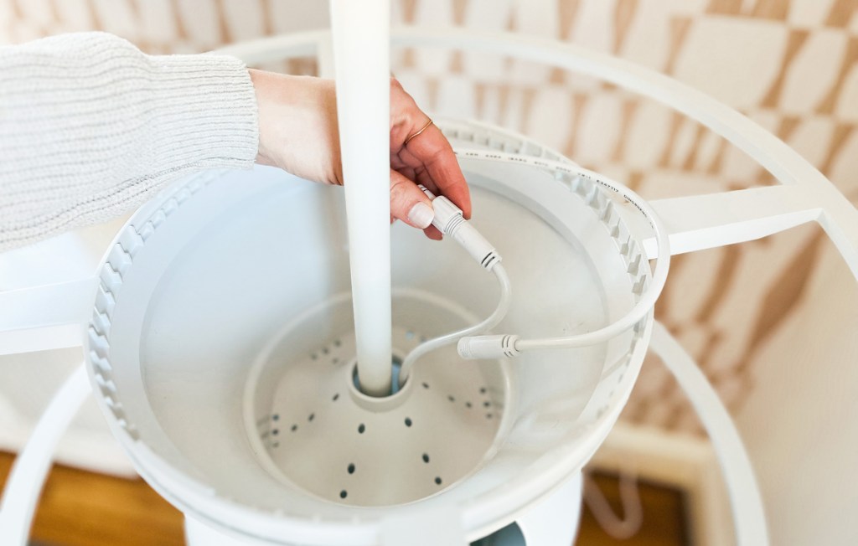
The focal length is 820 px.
What depth does the camera see the cable connector located at (462,230) at? (in inches)
23.6 in
how about the point at (185,249), is it farther than 40 in from the camera
True or false?
False
How far does the point at (407,452) lie from the point of view of this shot? (in inches)
25.3 in
Depth of the point at (185,162) from the viewer? (in inches)
23.4 in
What's the distance to the point at (153,247) from the camera position? (in inches)
24.0 in
Find the real distance, not the image one, between the point at (407,452) and the cable connector located at (462,230). (in inches)
7.2 in
